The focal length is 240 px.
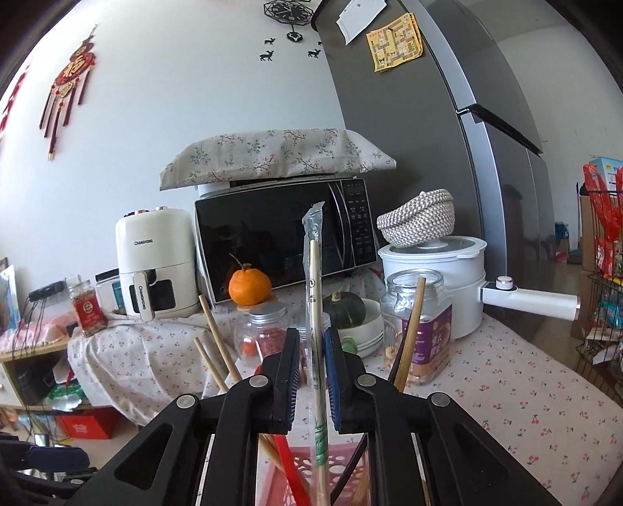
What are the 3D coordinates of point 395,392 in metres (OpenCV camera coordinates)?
(0.028, 0.041, 0.072)

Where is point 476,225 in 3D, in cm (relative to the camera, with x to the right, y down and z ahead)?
(41.3, -12.3, 49.7)

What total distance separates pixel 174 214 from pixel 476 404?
2.377 ft

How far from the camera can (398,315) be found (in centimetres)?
31.8

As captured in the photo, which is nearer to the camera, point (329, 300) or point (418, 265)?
point (418, 265)

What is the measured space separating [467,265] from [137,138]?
3.607 feet

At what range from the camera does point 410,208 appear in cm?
40.0

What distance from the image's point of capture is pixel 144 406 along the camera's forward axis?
43.9 centimetres

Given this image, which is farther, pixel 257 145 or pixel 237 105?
pixel 237 105

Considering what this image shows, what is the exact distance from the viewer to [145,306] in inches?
17.53

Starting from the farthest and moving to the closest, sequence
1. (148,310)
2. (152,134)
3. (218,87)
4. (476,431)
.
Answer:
(218,87) → (152,134) → (148,310) → (476,431)

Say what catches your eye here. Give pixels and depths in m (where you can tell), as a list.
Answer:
- fridge (448, 136): 0.485 m
- holder (308, 467)

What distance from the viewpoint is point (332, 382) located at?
0.273 ft

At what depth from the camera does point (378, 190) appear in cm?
81.8

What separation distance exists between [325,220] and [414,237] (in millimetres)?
240

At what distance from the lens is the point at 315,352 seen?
0.114 metres

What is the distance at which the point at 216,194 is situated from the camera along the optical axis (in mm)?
491

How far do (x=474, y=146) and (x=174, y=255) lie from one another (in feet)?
2.603
